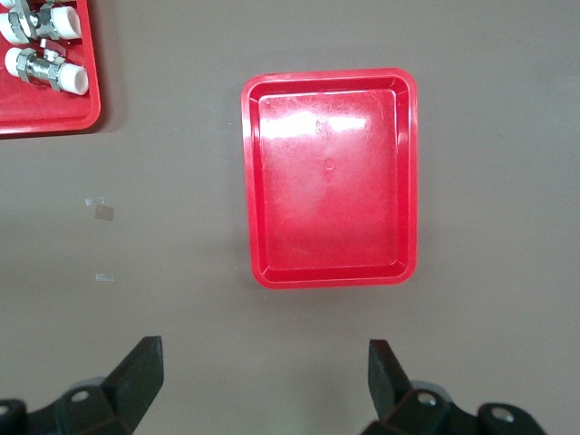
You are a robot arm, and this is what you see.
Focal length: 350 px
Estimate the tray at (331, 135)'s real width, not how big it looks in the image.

26.0 cm

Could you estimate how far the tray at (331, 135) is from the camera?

55.3 cm

